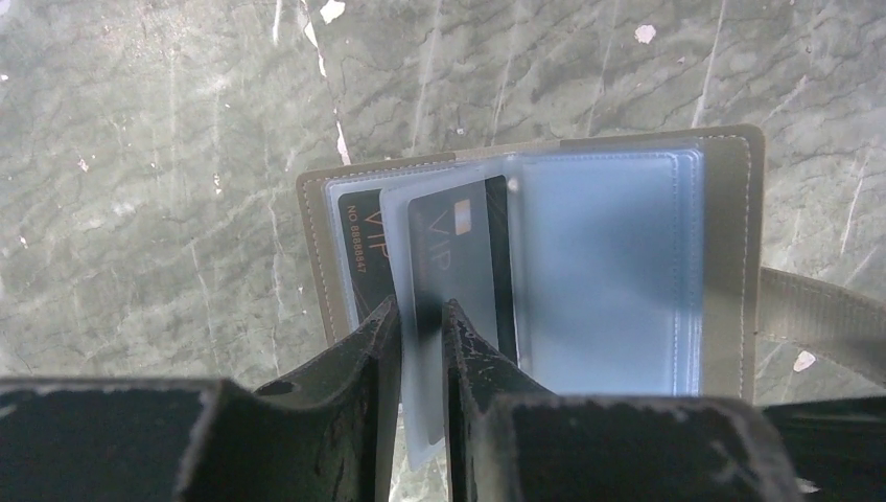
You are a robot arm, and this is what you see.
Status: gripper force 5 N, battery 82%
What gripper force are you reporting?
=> 5 N
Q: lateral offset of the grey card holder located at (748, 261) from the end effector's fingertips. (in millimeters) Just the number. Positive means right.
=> 91
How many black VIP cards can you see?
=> I can see two black VIP cards.
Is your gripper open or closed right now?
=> Nearly closed, around a clear sleeve
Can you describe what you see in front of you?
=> An open grey card holder with stitched edges and clear plastic sleeves lies on a grey, marble-like surface with pale streaks and chips. Black cards marked VIP are in the sleeves on the left, while the right side looks empty. My dark gripper fingers are at one of the sleeves.
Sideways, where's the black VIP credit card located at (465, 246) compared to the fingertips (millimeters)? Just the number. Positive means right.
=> 14
